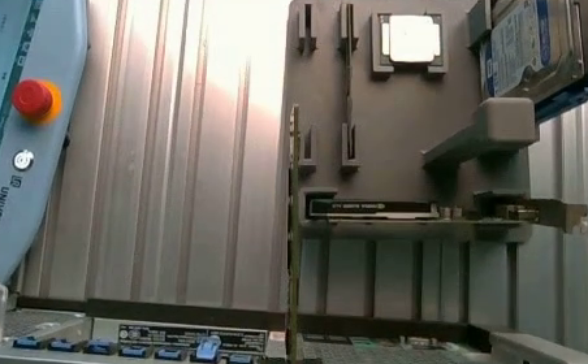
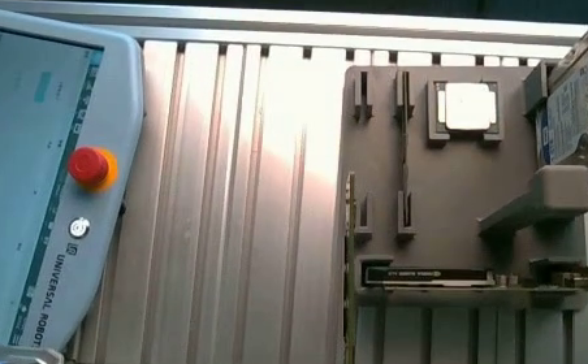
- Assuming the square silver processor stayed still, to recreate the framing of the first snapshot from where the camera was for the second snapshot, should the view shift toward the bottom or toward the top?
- Toward the bottom.
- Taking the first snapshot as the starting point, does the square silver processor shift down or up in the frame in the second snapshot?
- Down.
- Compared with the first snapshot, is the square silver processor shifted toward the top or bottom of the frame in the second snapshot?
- Bottom.
